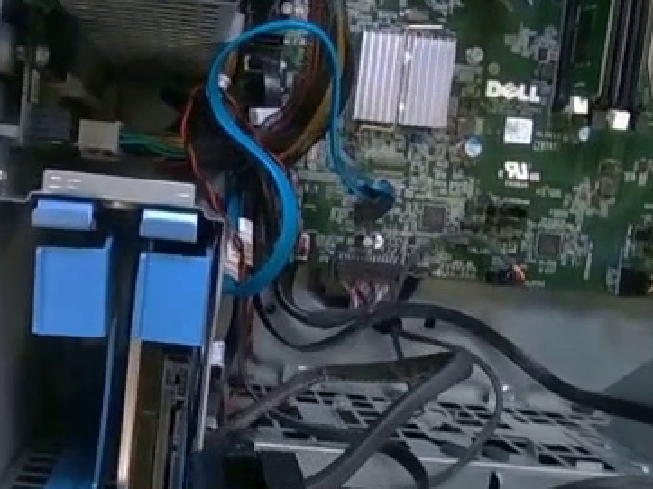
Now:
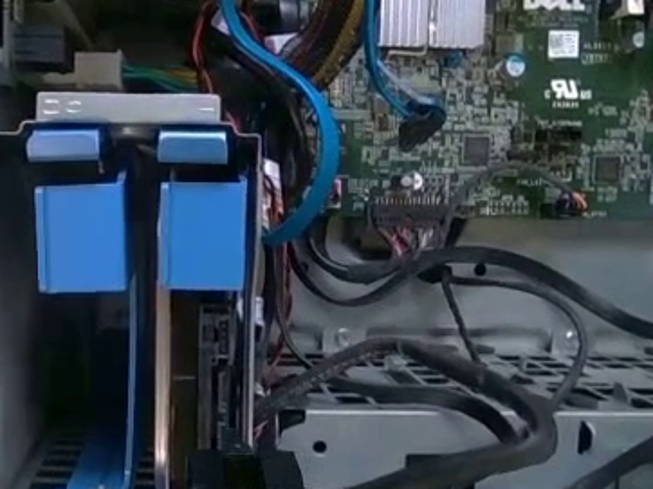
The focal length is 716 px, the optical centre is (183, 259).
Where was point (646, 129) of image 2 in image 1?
[586, 212]
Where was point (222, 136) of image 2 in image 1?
[194, 220]
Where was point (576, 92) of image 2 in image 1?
[526, 174]
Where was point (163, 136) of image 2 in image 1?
[145, 214]
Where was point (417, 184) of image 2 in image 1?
[378, 244]
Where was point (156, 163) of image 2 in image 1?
[137, 235]
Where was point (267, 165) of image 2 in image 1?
[242, 223]
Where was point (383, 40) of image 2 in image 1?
[357, 116]
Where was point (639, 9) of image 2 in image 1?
[583, 109]
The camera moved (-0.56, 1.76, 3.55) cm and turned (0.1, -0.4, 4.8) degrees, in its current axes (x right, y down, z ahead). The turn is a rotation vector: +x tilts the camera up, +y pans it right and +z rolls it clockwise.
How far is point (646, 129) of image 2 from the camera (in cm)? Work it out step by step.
Same point in image 1: (586, 212)
Lens distortion: small
Without the rotation = (586, 212) rotated by (-0.1, 0.4, -4.8) degrees = (587, 179)
Disparity in x = 587 - 646 = -59 px
Pixels from centre = 587 - 183 = 404 px
Depth = (focal length * move right - pixels from centre * move ahead) / disparity = (716 * (-0.56) - 404 * 3.55) / (-59) = (-400.96 - 1434.2) / (-59) = -1835.16 / (-59) = 31.1 cm
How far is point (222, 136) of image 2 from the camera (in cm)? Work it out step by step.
Same point in image 1: (194, 220)
Lens distortion: small
Without the rotation = (194, 220) rotated by (-0.1, 0.4, -4.8) degrees = (196, 220)
Disparity in y = 220 - 136 = 84 px
Pixels from centre = 220 - 259 = -39 px
Depth = (focal length * move down - pixels from centre * move ahead) / disparity = (716 * 1.76 - (-39) * 3.55) / 84 = (1260.16 - (-138.45)) / 84 = 1398.61 / 84 = 16.7 cm
